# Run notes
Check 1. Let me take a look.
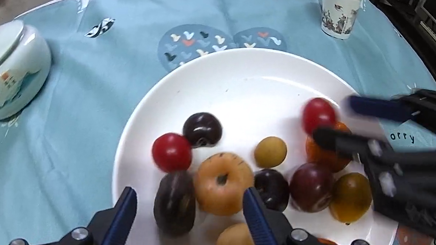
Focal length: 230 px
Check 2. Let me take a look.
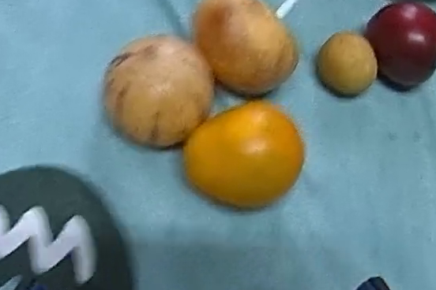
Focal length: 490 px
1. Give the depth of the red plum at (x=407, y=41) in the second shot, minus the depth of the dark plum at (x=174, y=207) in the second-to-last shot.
2.4 inches
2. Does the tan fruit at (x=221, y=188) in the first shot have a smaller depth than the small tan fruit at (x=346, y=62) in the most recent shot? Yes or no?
yes
